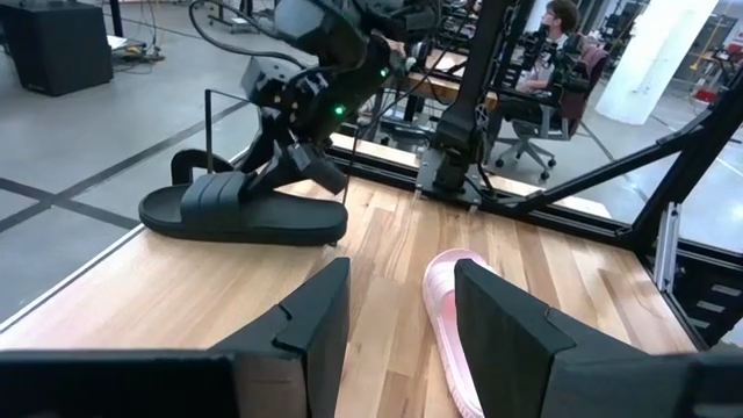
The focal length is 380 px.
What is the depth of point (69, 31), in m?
2.650
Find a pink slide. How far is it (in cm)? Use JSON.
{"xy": [439, 272], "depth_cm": 51.0}
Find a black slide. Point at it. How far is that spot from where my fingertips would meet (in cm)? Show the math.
Where the fingertips would meet: at (408, 278), depth ≈ 11.0 cm
Black slide: at (204, 210), depth ≈ 43.9 cm
Forward = object depth - fingertip depth = 43.9 - 11.0 = 32.9 cm
Right of the fingertips ≈ -20.8 cm
Down from the fingertips ≈ -2.1 cm
Distance = √(forward² + right² + down²) = √(32.9² + (-20.8)² + (-2.1)²) = 39.0 cm
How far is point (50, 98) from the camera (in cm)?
267.2
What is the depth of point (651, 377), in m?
0.042
